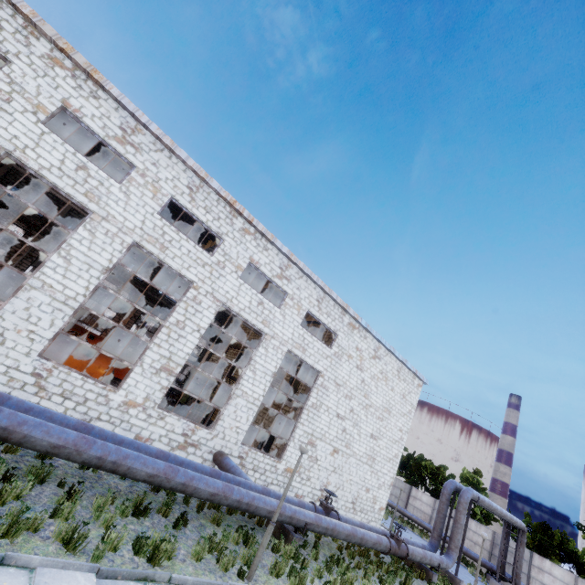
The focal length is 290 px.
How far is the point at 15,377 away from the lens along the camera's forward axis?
9.48 meters

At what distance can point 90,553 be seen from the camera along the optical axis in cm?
564

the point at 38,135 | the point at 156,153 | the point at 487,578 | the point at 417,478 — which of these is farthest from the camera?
the point at 417,478

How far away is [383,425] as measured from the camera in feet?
66.9

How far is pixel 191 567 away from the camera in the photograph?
680 cm

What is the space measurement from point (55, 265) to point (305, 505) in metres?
13.2

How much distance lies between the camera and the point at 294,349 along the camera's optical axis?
52.9ft

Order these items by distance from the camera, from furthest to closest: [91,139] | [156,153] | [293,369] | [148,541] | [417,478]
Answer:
[417,478] → [293,369] → [91,139] → [156,153] → [148,541]

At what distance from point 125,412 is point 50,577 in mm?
7064

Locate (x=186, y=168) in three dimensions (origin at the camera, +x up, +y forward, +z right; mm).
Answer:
(5501, 12992, -4689)

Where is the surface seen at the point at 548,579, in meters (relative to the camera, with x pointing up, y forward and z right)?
(-24.03, 24.53, 21.50)

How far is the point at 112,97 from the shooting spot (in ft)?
37.0

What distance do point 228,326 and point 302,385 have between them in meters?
16.0

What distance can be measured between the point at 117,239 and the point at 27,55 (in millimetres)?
6542

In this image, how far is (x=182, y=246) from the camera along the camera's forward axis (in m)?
12.8

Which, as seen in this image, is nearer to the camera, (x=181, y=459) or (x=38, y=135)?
(x=181, y=459)

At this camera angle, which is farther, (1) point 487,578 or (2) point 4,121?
(1) point 487,578

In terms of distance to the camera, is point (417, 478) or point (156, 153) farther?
point (417, 478)

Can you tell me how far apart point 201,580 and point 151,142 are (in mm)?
14310

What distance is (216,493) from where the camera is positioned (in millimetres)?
8719

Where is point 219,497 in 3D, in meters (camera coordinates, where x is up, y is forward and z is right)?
(-6.16, 8.78, -2.18)

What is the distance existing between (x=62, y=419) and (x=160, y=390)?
4.56 m

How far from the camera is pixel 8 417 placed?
6227 mm
